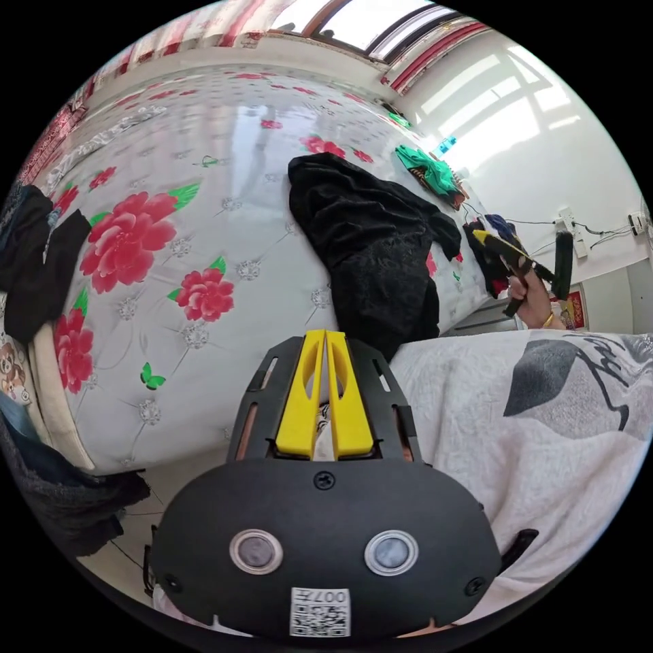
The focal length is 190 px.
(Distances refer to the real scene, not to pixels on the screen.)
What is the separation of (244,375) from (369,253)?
0.948ft

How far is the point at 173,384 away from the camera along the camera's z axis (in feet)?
0.64

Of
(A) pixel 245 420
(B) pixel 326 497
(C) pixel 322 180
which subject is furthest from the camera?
(C) pixel 322 180

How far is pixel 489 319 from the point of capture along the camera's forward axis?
1.17 meters

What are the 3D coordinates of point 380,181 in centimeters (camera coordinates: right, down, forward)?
(14.7, -42.7, 43.3)

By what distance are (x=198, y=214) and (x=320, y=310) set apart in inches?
10.73

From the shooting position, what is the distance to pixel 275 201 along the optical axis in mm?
309

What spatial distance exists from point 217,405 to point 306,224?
0.33 metres

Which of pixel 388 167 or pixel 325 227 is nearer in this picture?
pixel 325 227

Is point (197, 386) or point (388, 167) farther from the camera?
point (388, 167)

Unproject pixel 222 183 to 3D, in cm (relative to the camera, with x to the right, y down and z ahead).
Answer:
(-20.7, -28.7, 26.8)

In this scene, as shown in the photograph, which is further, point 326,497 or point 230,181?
point 230,181

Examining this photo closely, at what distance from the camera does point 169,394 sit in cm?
19.0

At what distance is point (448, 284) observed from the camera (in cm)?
50.9

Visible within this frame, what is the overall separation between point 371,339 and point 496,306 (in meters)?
1.44

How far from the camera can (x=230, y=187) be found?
0.27m

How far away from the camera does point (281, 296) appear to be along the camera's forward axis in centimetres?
28.3

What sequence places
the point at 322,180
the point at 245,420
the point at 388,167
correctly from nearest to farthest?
the point at 245,420 → the point at 322,180 → the point at 388,167

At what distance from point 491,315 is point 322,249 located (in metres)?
1.51

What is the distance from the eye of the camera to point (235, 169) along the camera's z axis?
284 millimetres

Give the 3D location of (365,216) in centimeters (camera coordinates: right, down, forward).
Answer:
(7.7, -24.0, 35.4)

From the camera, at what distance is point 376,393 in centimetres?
8.1

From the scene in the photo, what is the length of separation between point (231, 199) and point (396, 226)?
362 millimetres
